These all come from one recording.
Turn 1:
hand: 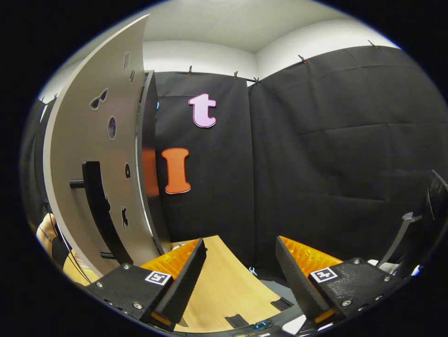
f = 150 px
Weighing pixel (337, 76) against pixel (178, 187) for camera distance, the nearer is pixel (337, 76).
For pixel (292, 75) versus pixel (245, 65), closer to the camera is pixel (292, 75).
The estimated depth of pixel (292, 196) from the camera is 0.845m.
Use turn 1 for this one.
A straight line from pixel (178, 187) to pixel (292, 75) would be 1.223m long.
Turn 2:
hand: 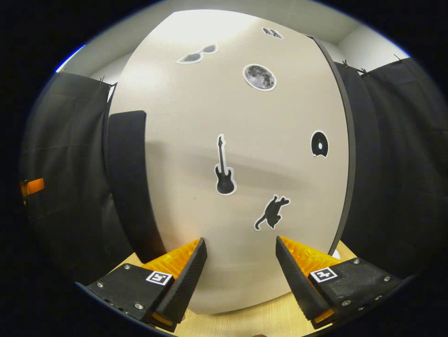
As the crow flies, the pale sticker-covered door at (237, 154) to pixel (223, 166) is 0.020m.
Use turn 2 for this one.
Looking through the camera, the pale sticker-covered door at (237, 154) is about 0.150m away.
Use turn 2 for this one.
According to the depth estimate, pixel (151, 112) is 0.122m from the camera.
